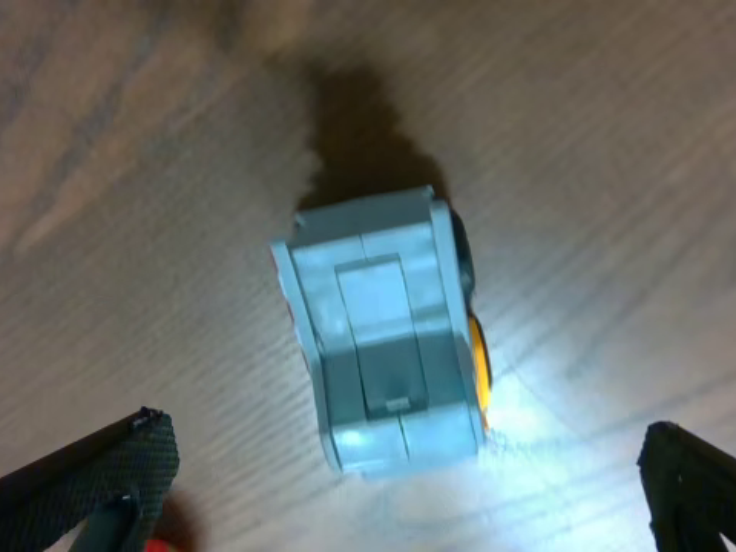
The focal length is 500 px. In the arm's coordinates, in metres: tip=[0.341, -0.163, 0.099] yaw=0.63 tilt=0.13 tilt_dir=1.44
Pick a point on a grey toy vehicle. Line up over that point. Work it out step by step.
Grey toy vehicle: at (374, 261)
Going straight down, the gripper lands at: (389, 348)
Gap right in the picture: about -0.004 m
Gap up in the picture: about 0.024 m
Picture right, in the arm's axes = (cos(yaw), sin(yaw)) = (cos(0.63), sin(0.63)) = (0.808, 0.589)
Picture up, in the arm's axes = (-sin(yaw), cos(yaw)) = (-0.589, 0.808)
Move = gap right * picture right + gap up * picture up = -0.004 * (0.808, 0.589) + 0.024 * (-0.589, 0.808) = (-0.017, 0.017) m
Goal = tip + move = (0.341, -0.163) + (-0.017, 0.017) = (0.324, -0.146) m
Length of the move = sqrt((-0.017)^2 + 0.017^2) = 0.024 m
Lined up to begin with (within 0.02 m)? 0.024 >= 0.02, so no
